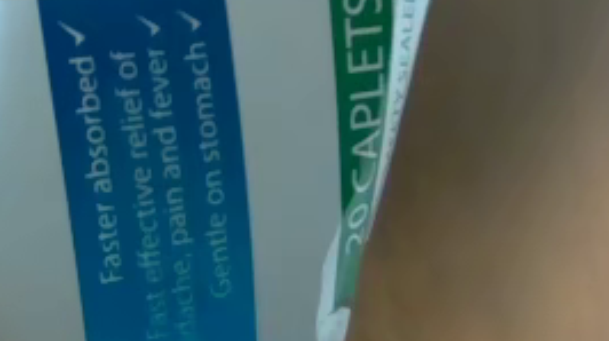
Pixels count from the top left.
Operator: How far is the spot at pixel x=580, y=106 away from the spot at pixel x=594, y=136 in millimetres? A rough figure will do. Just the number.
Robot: 9
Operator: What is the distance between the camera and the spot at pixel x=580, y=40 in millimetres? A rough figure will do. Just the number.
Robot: 169
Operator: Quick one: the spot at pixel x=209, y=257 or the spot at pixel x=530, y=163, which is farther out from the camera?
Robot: spot at pixel x=530, y=163
